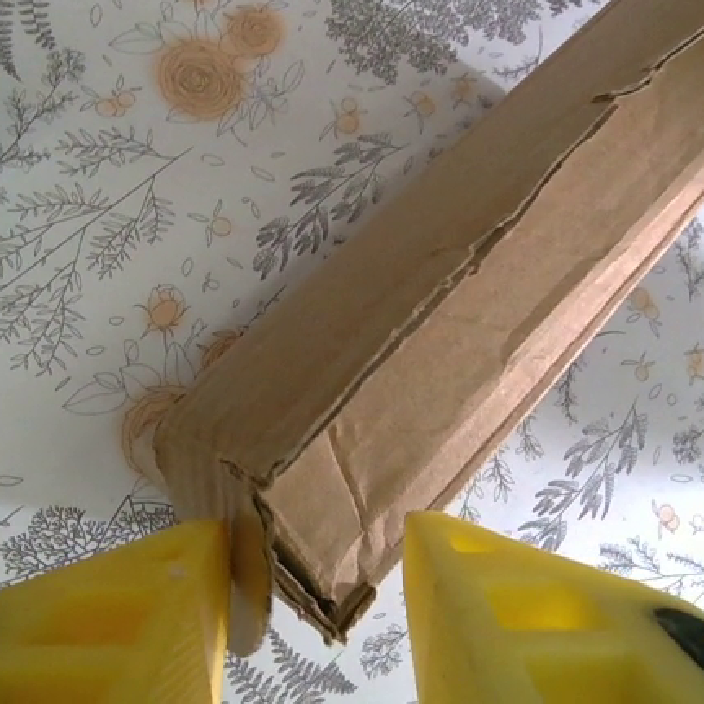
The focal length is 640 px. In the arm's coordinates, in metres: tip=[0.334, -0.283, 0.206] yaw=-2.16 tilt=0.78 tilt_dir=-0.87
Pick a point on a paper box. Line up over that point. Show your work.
Paper box: at (354, 411)
Spot straight below the gripper: (280, 537)
Gap right in the image ≈ 0.014 m
Gap up in the image ≈ 0.024 m
Image right, in the arm's axes = (cos(yaw), sin(yaw)) = (cos(-2.16), sin(-2.16)) = (-0.556, -0.831)
Image up, in the arm's axes = (-sin(yaw), cos(yaw)) = (0.831, -0.556)
Move = gap right × image right + gap up × image up = 0.014 × (-0.556, -0.831) + 0.024 × (0.831, -0.556) = (0.012, -0.025) m
New position = tip + move = (0.334, -0.283) + (0.012, -0.025) = (0.346, -0.308) m
Distance to move = √(0.012² + (-0.025)²) = 0.028 m
Lined up already (within 0.02 m)? 0.028 ≥ 0.02, so no
